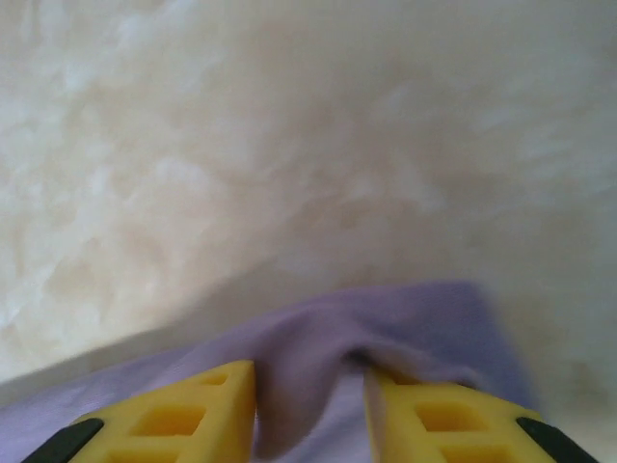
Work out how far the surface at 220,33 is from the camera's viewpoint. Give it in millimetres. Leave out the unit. 113
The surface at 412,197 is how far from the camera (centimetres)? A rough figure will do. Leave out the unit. 10
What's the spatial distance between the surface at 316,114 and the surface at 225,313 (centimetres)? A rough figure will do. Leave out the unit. 6
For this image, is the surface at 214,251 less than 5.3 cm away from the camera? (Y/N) N.
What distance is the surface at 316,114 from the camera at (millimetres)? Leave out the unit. 104
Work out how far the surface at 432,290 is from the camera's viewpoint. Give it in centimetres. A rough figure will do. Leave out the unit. 9
